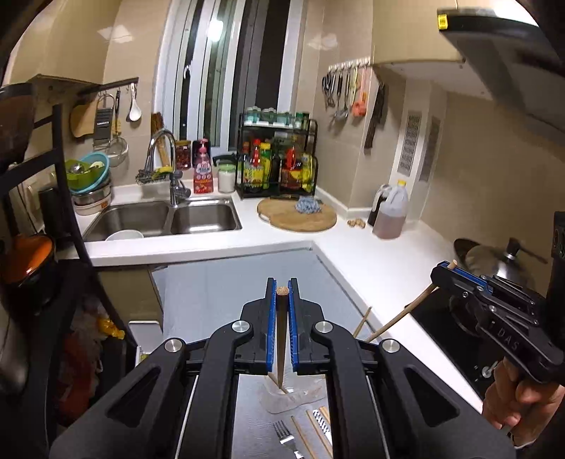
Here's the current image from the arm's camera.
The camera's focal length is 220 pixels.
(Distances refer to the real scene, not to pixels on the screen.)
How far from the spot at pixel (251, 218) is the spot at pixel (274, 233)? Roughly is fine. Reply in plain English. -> About 14 cm apart.
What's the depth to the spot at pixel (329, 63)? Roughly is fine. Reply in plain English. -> Around 88 cm.
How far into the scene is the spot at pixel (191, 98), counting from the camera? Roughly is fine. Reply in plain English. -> Roughly 96 cm from the viewpoint.
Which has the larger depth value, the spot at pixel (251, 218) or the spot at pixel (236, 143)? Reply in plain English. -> The spot at pixel (236, 143) is further.
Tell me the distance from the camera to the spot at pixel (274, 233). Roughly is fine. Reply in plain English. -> I'd say 80 cm.
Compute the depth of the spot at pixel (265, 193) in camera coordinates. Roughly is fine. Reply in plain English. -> It's about 109 cm away.
